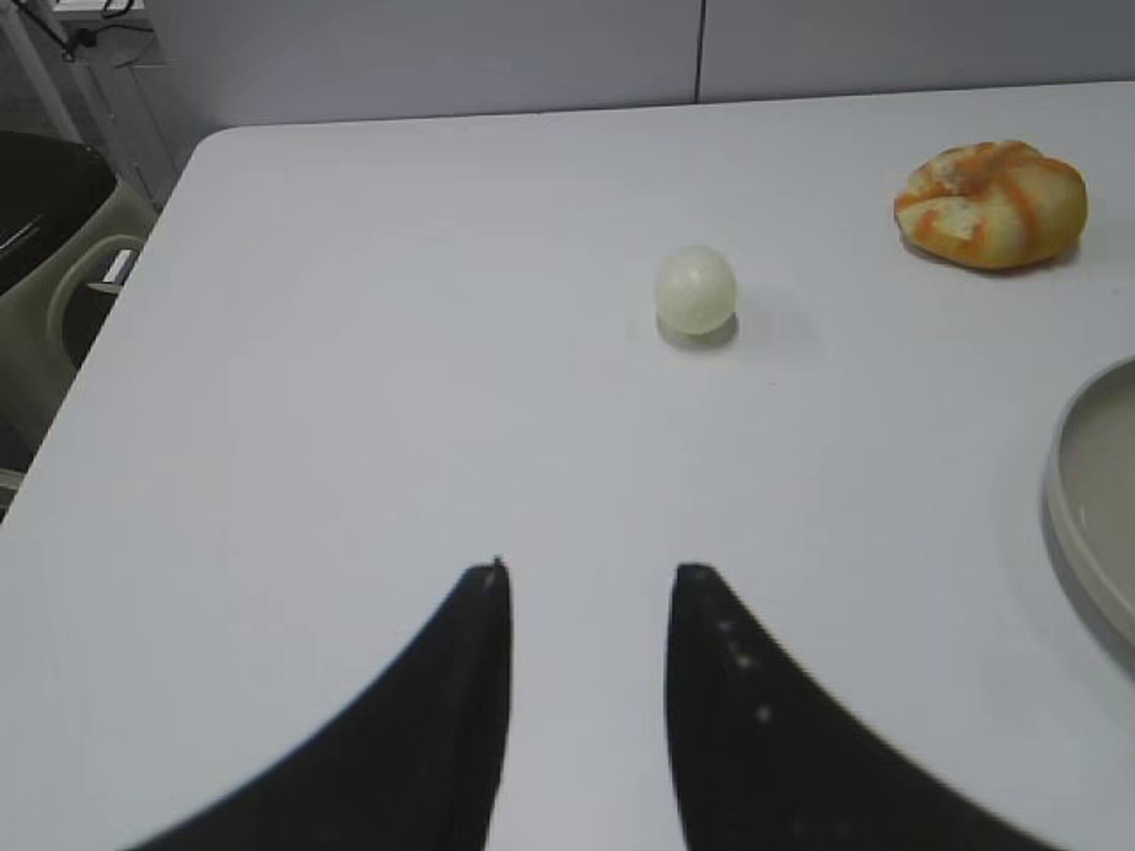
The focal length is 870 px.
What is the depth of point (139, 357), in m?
0.500
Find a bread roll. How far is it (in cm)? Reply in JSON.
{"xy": [988, 202], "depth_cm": 48.3}
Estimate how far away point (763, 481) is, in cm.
40.8
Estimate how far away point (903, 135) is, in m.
0.607
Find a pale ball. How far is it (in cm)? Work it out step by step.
Pixel: (696, 289)
Endpoints: (696, 247), (696, 339)
Span in pixels = 339 - 247 = 92 px
Real span ≈ 4.8 cm
Distance = focal length * real span / span in pixels = 870 * 4.8 / 92 = 45.4 cm
